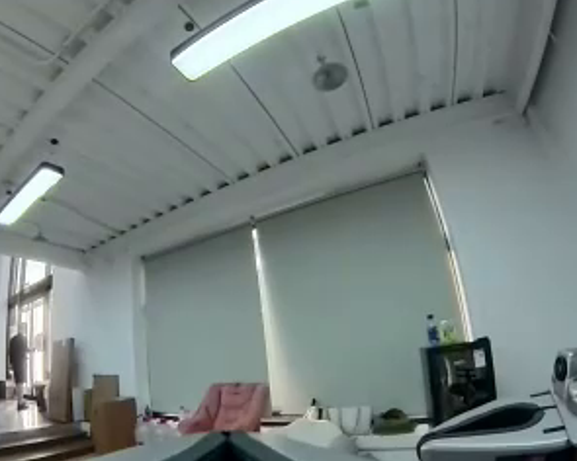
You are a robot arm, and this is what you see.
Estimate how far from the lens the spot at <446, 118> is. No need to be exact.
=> roughly 256 cm
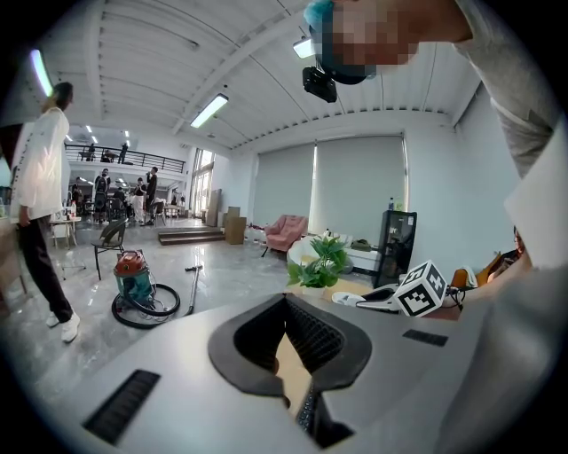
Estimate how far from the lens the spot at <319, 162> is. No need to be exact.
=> roughly 260 cm
